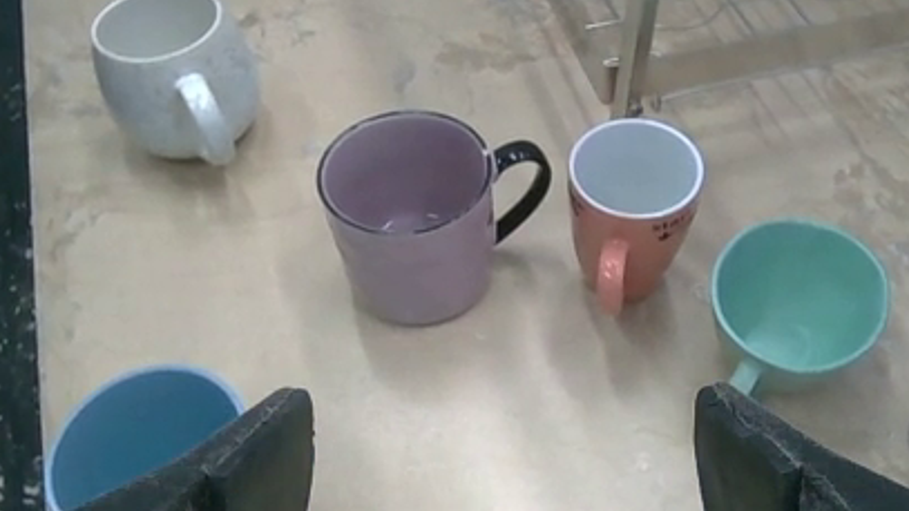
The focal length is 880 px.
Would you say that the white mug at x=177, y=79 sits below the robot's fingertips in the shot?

No.

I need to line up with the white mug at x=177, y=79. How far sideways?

Left 19.3 cm.

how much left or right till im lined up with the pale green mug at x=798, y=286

Right 15.7 cm.

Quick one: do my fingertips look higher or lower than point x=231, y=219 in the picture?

Lower.

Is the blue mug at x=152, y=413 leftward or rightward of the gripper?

Left.

